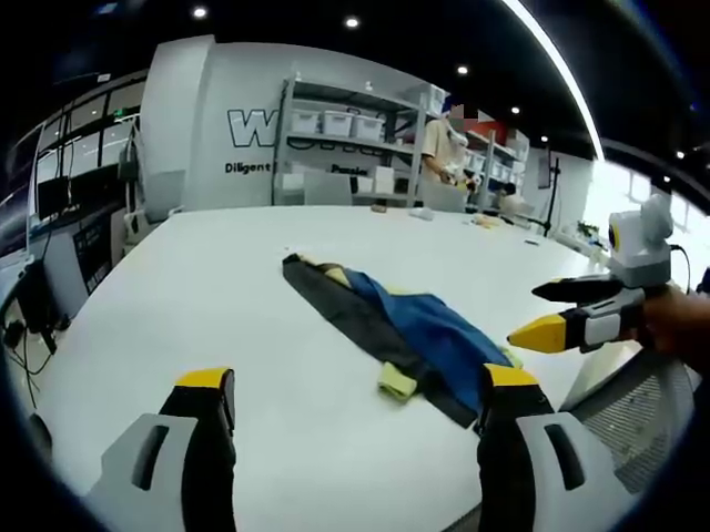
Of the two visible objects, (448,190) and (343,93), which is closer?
(448,190)

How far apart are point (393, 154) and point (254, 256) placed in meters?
2.983

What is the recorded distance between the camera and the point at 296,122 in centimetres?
182.6

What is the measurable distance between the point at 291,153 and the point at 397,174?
1.362 meters

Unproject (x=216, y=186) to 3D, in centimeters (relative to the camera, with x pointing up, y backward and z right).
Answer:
(87.3, -213.2, -156.8)

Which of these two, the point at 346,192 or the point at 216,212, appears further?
the point at 346,192

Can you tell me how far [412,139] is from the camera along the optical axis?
103.96 inches

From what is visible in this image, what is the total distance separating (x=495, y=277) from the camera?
0.551 m

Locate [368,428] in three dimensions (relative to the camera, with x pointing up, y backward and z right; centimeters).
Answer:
(-14.9, -18.0, 0.8)

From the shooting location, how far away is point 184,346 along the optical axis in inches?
8.87

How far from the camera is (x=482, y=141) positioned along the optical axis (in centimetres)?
287.0

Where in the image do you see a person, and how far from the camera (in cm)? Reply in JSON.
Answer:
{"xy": [444, 151], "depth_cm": 160.3}

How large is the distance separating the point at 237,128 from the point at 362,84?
1647 mm

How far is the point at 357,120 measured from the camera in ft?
6.582

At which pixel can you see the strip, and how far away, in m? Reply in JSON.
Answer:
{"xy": [399, 333], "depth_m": 0.296}

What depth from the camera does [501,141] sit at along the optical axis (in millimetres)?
3666

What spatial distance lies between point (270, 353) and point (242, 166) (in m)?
2.575

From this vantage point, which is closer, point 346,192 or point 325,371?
point 325,371

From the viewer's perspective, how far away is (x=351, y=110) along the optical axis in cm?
247.5
